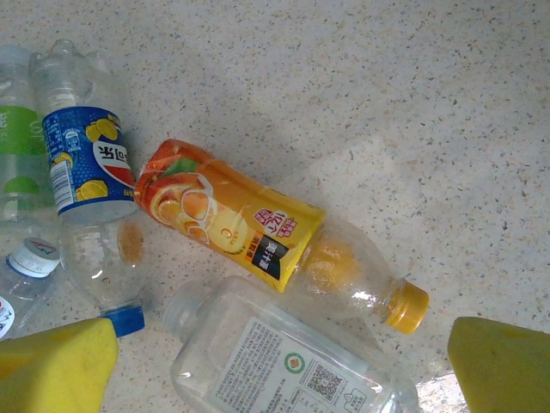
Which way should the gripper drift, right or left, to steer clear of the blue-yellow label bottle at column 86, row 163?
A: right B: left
A
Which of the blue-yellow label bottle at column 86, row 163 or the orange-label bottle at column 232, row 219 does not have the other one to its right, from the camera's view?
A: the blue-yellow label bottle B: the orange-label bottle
B
